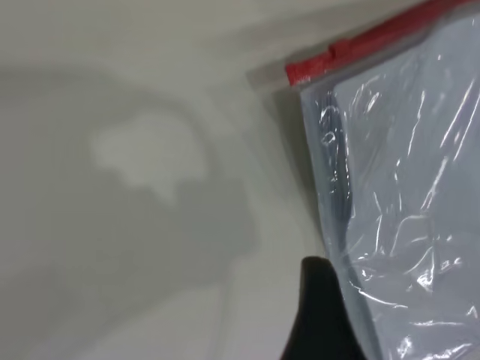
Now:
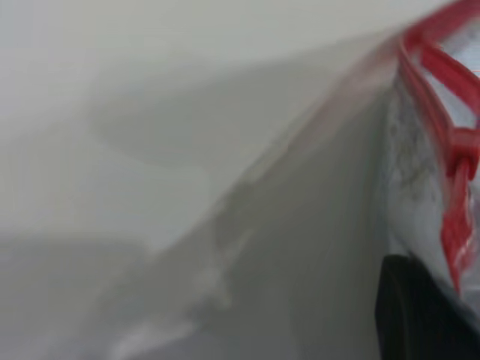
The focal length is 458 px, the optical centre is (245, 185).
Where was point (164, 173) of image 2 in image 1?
[274, 57]
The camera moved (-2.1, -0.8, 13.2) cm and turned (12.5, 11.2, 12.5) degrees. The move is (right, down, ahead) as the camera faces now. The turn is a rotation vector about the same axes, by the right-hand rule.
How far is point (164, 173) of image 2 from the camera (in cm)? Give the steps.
In image 1: (274, 57)
Lens distortion: small
Corrected for the turn = (274, 57) rotated by (-12.5, -11.2, -12.5) degrees = (168, 165)
Disparity in y = 165 − 173 = -8 px, too small to triangulate
Depth ≈ 14.4 cm
